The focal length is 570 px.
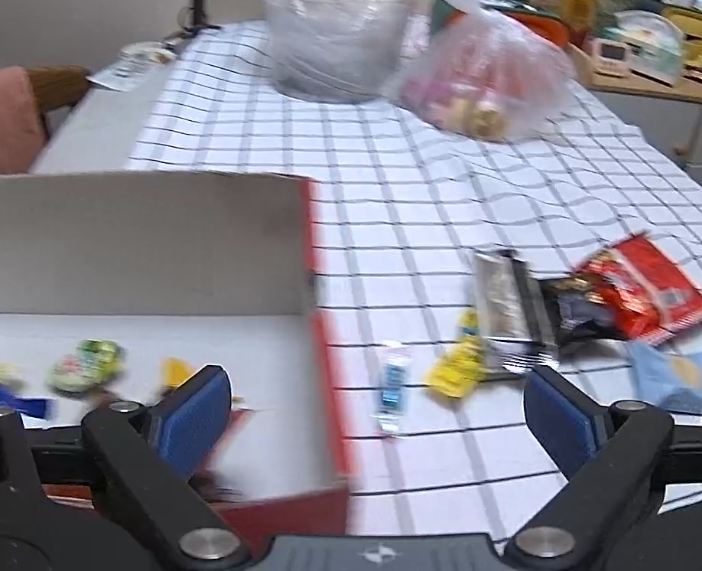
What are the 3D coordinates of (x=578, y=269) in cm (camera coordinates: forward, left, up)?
(44.0, -18.4, 1.1)

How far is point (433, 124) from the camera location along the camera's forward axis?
2.253 feet

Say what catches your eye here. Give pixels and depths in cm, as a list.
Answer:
- red packet [645, 291]: 40.4 cm
- small blue sachet [393, 394]: 33.8 cm
- red cardboard box [323, 356]: 23.2 cm
- light blue packet [672, 375]: 33.8 cm
- cluttered sideboard [668, 65]: 90.6 cm
- yellow packet [458, 367]: 35.2 cm

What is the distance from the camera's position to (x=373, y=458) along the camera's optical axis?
0.308 meters

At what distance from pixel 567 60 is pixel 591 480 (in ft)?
2.424

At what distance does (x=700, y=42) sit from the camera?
999 millimetres

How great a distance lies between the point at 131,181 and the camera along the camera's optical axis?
12.79 inches

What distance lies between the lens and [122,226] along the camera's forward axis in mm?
340

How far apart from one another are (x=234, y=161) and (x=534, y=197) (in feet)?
1.027

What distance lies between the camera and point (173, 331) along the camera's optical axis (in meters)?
0.373

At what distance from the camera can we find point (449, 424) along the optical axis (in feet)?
1.086

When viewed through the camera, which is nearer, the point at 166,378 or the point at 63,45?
the point at 166,378

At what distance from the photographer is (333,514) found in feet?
0.596

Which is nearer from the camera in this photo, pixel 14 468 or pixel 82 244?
pixel 14 468

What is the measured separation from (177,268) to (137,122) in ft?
1.214

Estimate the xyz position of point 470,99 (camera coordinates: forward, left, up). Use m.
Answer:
(0.653, -0.143, 0.223)

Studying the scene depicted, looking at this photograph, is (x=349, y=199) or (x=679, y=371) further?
(x=349, y=199)
